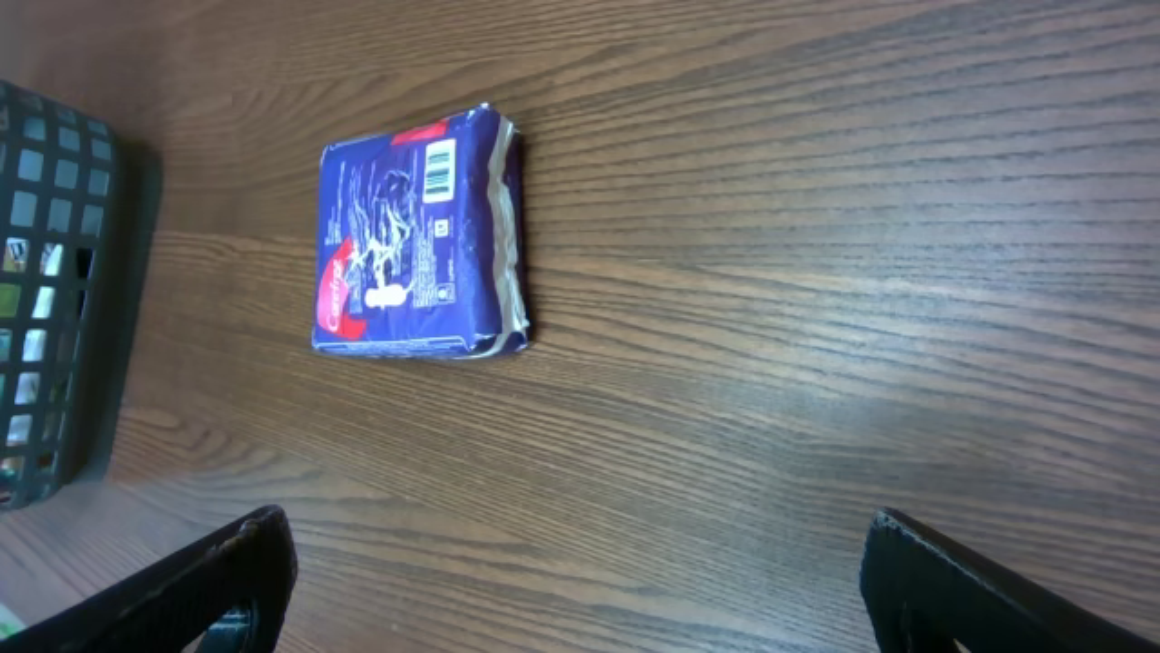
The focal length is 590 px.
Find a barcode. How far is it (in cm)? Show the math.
Position in the image: (441, 151)
Endpoints: (438, 142), (438, 202)
Span in pixels = 202 - 142 = 60 px
Physical span: about 3.2 cm
Distance = focal length * physical span / span in pixels = 590 * 3.2 / 60 = 31.5 cm
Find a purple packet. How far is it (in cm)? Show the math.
Position in the image: (421, 265)
Endpoints: (420, 127), (420, 356)
Span in pixels = 356 - 127 = 229 px
Physical span: about 12.2 cm
Distance = focal length * physical span / span in pixels = 590 * 12.2 / 229 = 31.4 cm
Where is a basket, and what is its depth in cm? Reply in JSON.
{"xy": [69, 189], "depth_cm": 47.4}
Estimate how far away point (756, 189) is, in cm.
28.5
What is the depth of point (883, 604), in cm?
8.8
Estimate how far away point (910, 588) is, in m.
0.08
